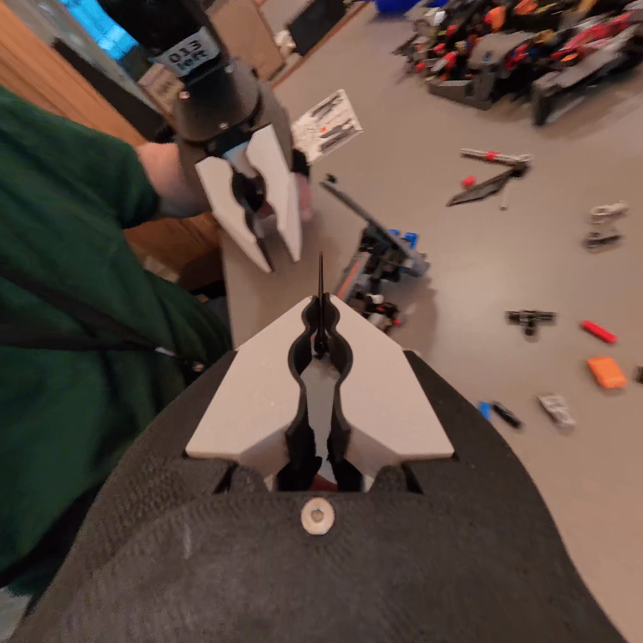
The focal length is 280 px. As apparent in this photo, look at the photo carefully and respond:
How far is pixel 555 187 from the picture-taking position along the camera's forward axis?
202 mm

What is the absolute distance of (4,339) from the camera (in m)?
0.190

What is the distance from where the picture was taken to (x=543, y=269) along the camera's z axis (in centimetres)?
18.0

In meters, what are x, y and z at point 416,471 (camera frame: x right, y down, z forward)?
(0.021, 0.033, 0.060)

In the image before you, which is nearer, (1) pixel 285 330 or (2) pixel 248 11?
(1) pixel 285 330

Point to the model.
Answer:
[376, 268]

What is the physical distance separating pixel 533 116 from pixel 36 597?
1.826 feet

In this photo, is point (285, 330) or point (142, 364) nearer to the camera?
point (285, 330)

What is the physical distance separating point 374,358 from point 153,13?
0.729 ft

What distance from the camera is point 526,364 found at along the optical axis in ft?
0.527

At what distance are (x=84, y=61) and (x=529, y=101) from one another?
58.65 inches

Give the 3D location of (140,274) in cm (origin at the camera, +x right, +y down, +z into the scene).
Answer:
(-19.8, -5.1, 30.6)

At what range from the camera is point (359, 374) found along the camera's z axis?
85 millimetres

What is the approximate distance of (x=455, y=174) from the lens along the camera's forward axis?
25.5cm

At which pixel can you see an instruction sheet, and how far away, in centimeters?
[327, 125], 42.4 centimeters

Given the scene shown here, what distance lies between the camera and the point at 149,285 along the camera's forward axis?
12.37 inches

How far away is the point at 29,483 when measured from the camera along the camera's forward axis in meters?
0.189

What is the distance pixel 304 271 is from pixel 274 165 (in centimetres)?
10.9
